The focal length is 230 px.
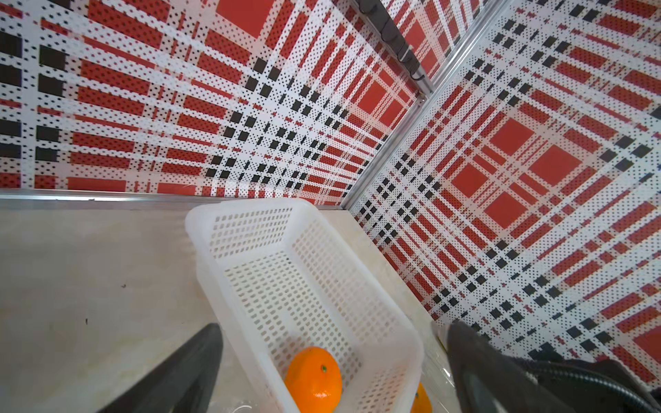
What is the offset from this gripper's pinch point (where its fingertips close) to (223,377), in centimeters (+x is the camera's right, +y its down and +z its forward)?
(-13.7, 15.0, 19.1)

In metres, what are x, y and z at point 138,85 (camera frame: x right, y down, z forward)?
(-0.275, -0.156, 0.326)

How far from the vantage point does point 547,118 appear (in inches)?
22.34

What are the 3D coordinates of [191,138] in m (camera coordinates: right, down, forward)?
(-0.259, -0.113, 0.423)

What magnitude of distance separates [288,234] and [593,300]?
0.688m

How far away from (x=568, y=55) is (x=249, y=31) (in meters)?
0.715

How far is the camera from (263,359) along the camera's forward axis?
0.230 meters

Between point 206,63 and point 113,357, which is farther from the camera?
point 206,63

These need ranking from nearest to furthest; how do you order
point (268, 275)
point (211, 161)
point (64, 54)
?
point (64, 54) → point (268, 275) → point (211, 161)

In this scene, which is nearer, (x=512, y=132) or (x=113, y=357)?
(x=113, y=357)

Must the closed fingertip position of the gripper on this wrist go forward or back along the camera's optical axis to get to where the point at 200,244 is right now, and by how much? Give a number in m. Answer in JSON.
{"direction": "forward", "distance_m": 0.189}

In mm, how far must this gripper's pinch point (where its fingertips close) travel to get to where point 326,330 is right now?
371

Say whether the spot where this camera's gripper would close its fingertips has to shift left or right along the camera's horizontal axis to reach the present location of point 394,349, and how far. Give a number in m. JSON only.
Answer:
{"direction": "right", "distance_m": 0.101}

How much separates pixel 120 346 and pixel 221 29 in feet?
1.296

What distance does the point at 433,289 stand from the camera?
0.716 m

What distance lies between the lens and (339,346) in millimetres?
420

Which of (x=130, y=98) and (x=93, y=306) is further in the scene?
(x=130, y=98)

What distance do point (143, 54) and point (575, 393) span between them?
0.602m

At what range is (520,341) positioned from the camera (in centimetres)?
58.9

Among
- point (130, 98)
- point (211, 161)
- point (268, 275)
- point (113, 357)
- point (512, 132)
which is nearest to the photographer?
point (113, 357)

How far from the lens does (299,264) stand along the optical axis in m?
0.489

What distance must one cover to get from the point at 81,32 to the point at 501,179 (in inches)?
32.49

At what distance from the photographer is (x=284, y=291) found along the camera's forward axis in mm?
433

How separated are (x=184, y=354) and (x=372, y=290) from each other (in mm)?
373

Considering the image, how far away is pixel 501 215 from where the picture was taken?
0.618 meters

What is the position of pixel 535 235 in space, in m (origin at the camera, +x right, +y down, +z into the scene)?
(0.499, 0.072, 0.576)

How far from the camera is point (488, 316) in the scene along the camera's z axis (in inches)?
24.85
